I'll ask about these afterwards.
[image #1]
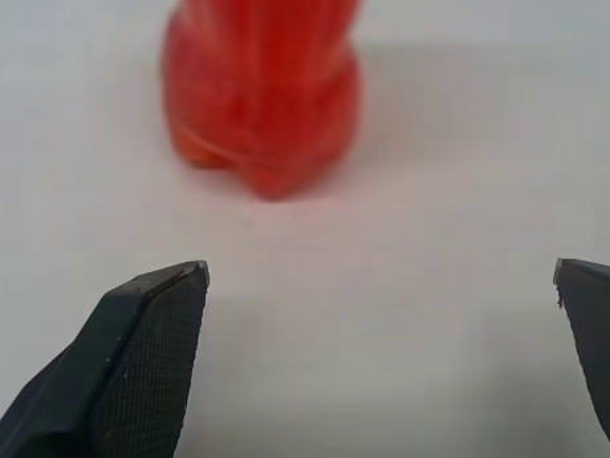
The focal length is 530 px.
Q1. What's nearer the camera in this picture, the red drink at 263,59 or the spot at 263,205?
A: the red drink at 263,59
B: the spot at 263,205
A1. A

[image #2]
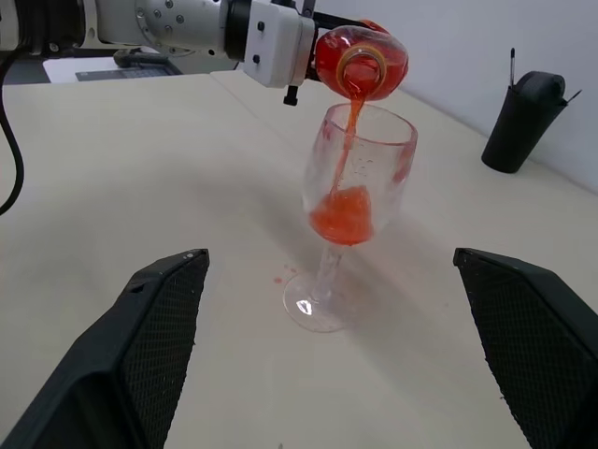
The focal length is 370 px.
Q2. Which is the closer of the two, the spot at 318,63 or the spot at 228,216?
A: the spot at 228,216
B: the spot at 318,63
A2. B

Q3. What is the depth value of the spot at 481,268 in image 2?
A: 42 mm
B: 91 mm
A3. B

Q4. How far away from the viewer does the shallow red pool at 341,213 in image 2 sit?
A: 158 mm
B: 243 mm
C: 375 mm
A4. B

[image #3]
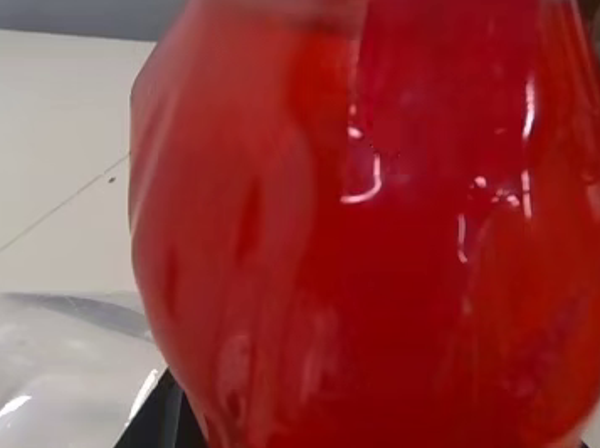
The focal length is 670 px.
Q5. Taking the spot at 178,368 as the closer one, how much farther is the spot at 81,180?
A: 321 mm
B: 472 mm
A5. A

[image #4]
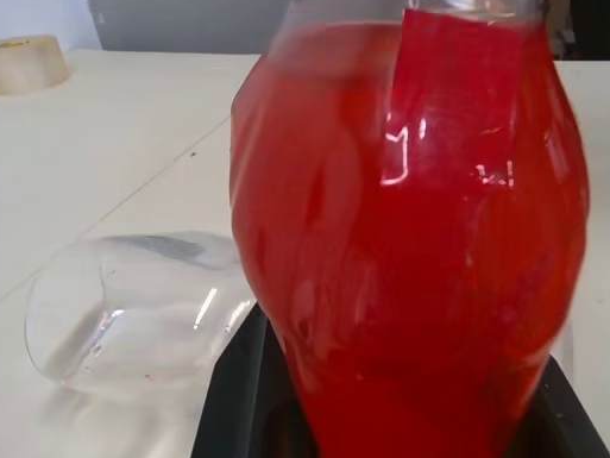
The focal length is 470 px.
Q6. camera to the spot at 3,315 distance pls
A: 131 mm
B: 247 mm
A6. B

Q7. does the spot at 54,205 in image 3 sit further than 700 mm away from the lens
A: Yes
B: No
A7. B

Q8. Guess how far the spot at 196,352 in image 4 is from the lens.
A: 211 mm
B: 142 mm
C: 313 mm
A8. A

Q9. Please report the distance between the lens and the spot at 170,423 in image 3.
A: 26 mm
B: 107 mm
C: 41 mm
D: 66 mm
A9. D

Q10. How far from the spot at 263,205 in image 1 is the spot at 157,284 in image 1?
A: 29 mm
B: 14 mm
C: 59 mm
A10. C

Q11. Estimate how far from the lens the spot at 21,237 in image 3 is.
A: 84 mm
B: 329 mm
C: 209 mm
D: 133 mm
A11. B

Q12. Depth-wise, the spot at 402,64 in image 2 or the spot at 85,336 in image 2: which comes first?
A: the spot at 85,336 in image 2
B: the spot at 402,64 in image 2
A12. A

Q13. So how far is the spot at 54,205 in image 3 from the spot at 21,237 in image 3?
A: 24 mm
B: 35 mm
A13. B

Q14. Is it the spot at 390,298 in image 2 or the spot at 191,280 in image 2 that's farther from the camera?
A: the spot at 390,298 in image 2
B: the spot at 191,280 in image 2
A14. A

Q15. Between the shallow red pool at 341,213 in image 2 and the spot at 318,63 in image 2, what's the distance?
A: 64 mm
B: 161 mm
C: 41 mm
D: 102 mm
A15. D

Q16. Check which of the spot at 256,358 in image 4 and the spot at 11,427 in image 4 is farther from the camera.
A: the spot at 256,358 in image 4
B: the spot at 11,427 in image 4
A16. B

